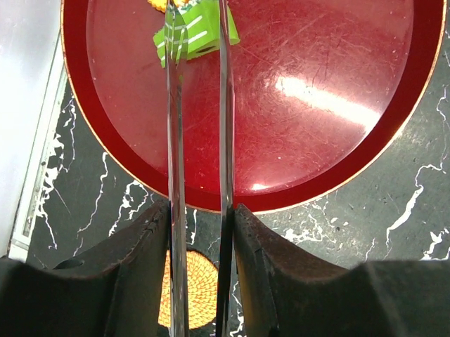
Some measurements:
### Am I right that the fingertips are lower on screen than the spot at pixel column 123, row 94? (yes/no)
yes

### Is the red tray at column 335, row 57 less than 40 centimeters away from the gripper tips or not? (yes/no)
yes

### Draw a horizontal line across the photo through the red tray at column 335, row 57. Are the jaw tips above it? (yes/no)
no

